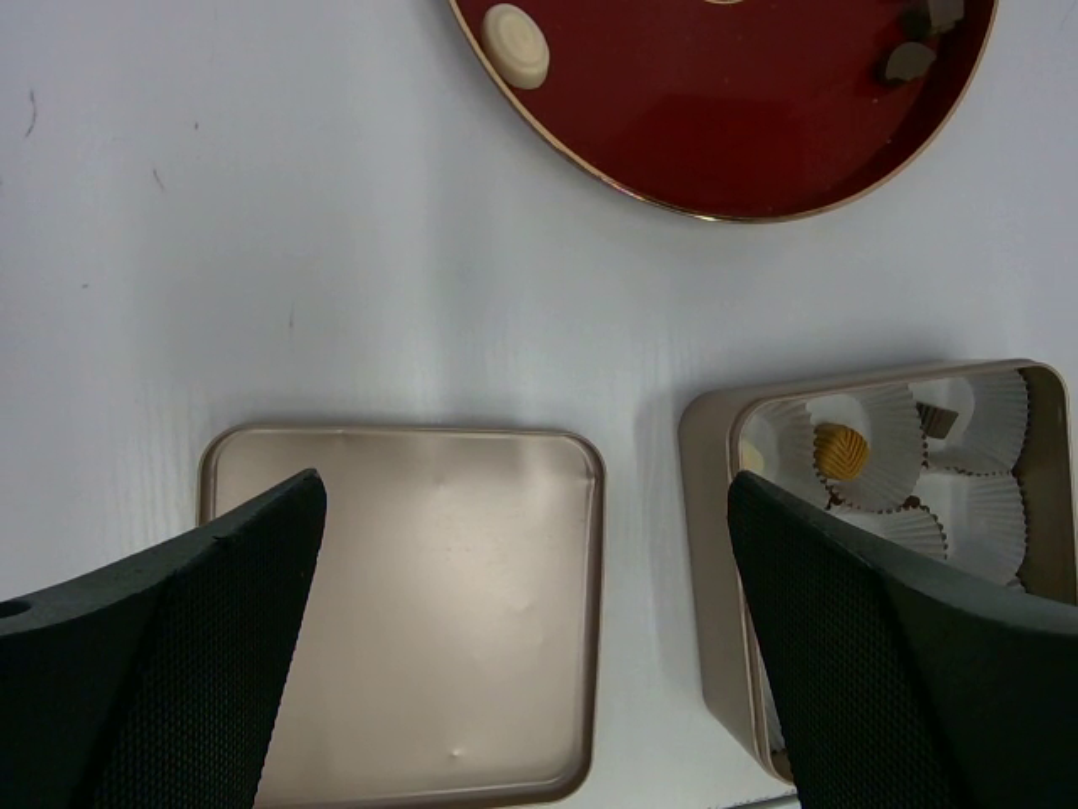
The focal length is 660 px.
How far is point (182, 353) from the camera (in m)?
0.29
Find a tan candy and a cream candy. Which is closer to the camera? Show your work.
Tan candy: at (841, 449), depth ≈ 34.2 cm
Cream candy: at (517, 44), depth ≈ 29.9 cm
Depths: 29.9 < 34.2
Closer: cream candy
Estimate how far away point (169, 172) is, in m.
0.28
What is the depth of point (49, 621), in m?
0.07
